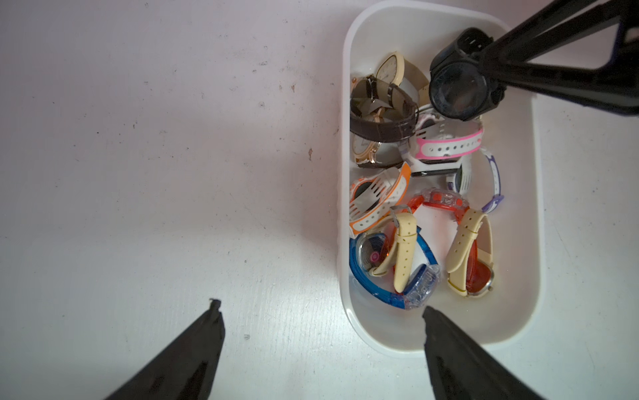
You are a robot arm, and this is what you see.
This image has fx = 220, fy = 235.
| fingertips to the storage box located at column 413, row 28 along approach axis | 16.8 centimetres |
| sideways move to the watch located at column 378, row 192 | 5.0 centimetres to the right |
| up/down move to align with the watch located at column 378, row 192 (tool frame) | 0.4 centimetres up |
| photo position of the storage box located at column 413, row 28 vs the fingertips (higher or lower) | higher |
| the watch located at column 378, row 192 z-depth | 19.3 centimetres |
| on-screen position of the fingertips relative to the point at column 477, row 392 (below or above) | above |
